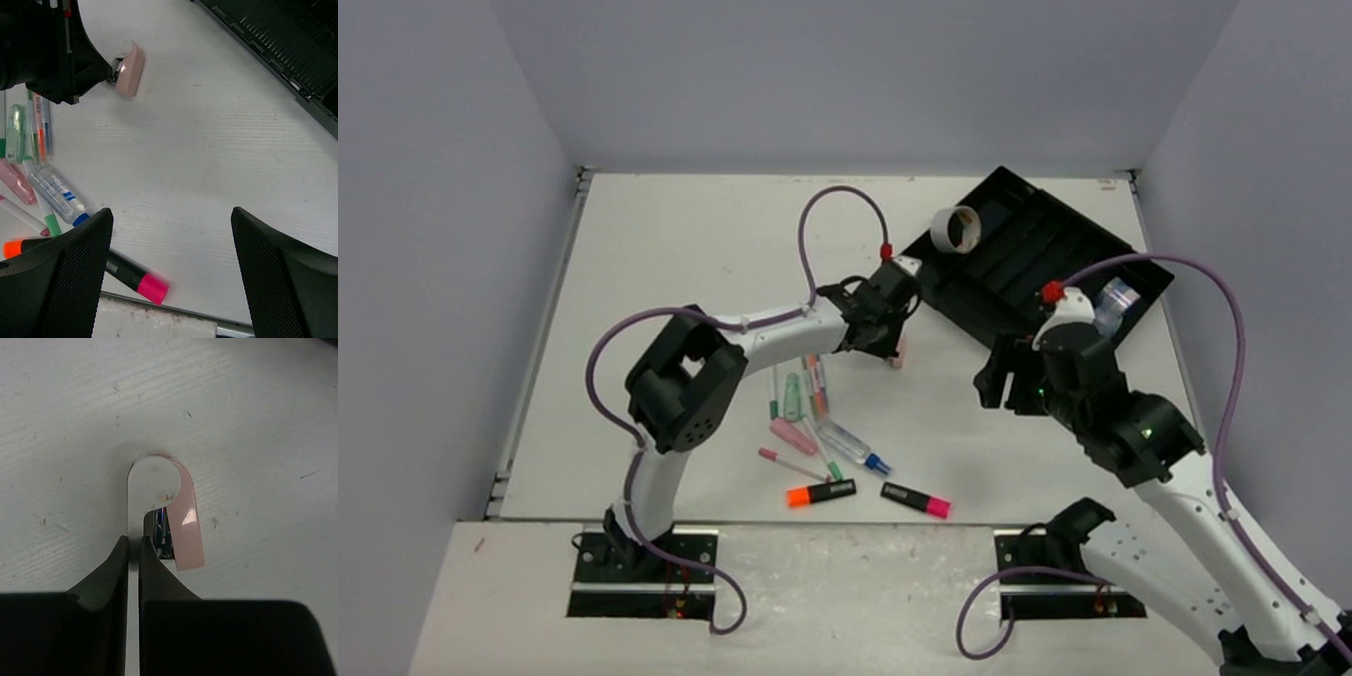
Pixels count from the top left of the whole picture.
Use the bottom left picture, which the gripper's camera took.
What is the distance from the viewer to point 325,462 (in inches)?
6.88

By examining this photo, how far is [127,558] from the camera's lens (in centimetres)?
13.7

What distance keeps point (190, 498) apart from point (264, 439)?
58mm

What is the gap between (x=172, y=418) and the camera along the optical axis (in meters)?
0.155

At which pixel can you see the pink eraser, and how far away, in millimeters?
(185, 523), 149 millimeters

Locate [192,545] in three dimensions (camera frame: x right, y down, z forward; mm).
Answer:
(12, 21, 153)

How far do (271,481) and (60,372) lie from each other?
0.132 m

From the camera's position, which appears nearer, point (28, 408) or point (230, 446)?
point (28, 408)

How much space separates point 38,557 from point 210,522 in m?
0.105

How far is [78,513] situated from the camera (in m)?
0.161

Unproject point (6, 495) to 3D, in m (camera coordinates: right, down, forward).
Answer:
(-0.091, -0.007, 0.152)

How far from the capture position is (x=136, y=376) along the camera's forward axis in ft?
0.479

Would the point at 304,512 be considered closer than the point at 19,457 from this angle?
No

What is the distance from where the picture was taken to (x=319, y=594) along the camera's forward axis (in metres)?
0.201

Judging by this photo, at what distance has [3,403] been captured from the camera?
13.9cm

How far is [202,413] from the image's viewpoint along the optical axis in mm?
156

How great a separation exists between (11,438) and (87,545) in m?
0.072
